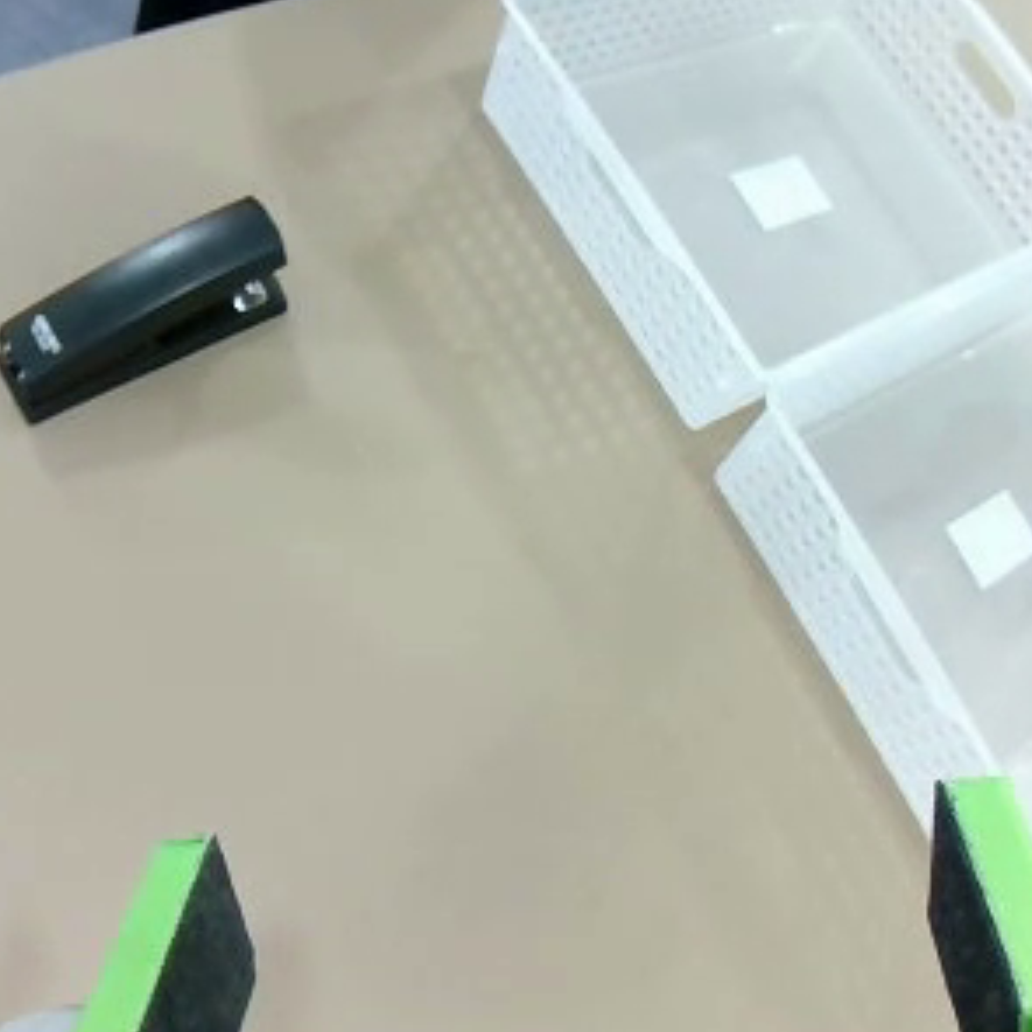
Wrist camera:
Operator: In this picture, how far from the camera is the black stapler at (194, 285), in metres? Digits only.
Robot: 0.467
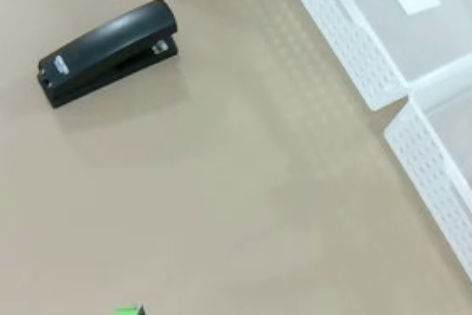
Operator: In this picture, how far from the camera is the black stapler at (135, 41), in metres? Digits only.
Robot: 0.468
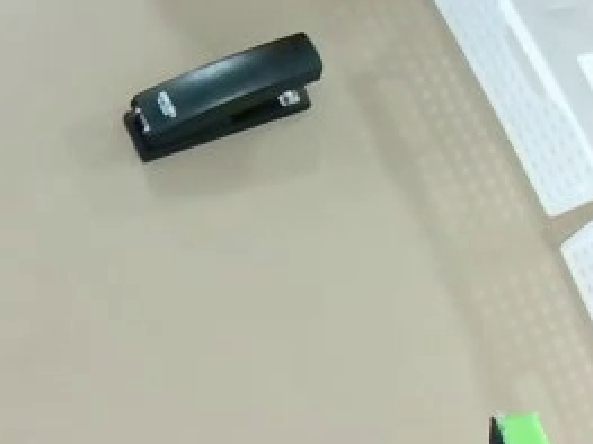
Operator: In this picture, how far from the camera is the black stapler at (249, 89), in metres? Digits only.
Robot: 0.461
